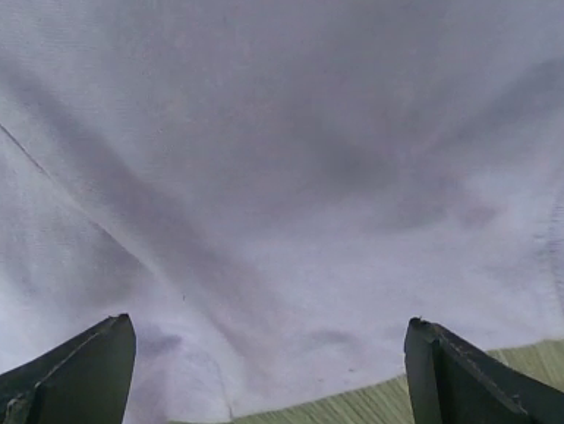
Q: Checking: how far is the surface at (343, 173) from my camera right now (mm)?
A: 162 millimetres
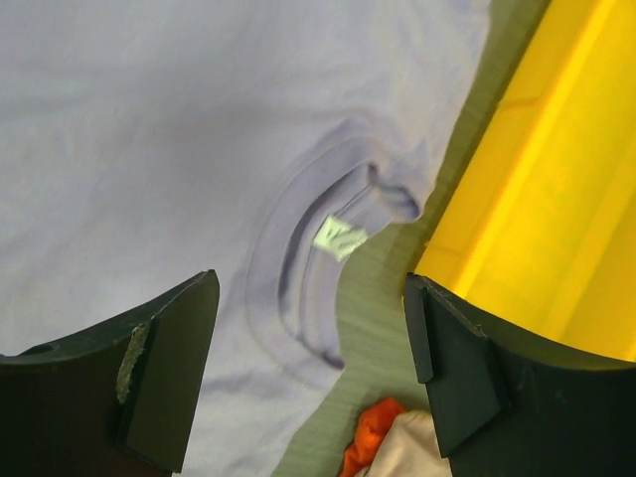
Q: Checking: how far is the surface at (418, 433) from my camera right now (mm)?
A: 288 millimetres
